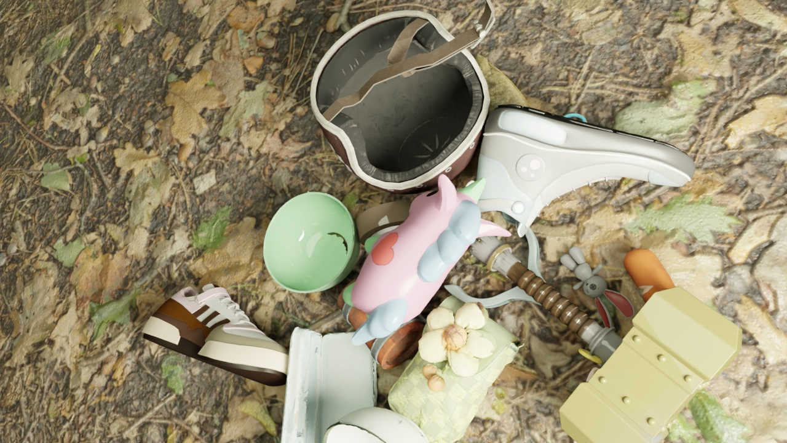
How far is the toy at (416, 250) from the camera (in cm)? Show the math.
Edges: (345, 304), (485, 182)
True size across the line of sight: about 22.2 cm
Apparent size = sqrt((485 - 345)^2 + (304 - 182)^2) = 186 px
Focal length: about 560 px
Depth = focal length * true size / apparent size = 560 * 22.2 / 186 = 66.8 cm
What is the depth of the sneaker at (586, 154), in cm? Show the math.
Edges: (485, 124), (692, 177)
True size across the line of sight: about 26.8 cm
Apparent size = sqrt((692 - 485)^2 + (177 - 124)^2) = 214 px
Depth = focal length * true size / apparent size = 560 * 26.8 / 214 = 70.1 cm
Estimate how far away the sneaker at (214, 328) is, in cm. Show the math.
Edges: (145, 322), (286, 375)
True size across the line of sight: about 22.8 cm
Apparent size = sqrt((286 - 145)^2 + (375 - 322)^2) = 151 px
Depth = focal length * true size / apparent size = 560 * 22.8 / 151 = 84.6 cm
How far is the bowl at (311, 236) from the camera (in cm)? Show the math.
Edges: (309, 191), (309, 293)
True size across the line of sight: about 15.1 cm
Apparent size = 293 - 191 = 102 px
Depth = focal length * true size / apparent size = 560 * 15.1 / 102 = 82.9 cm
